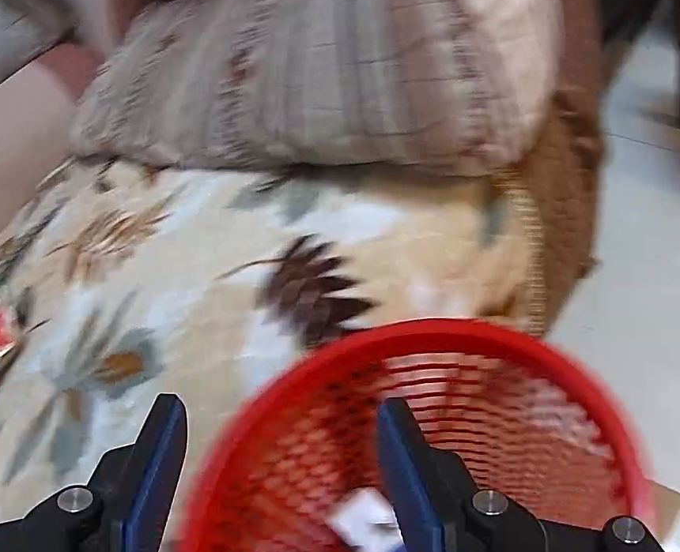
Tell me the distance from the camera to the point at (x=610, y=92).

about 42.2 inches

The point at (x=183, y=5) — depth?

about 26.9 inches

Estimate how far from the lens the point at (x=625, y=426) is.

about 6.7 inches

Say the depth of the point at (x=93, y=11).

about 29.7 inches

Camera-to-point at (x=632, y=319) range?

about 26.0 inches

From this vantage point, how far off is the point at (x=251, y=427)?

about 9.4 inches

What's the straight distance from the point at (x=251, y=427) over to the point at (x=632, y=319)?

about 25.9 inches

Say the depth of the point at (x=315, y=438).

about 10.3 inches

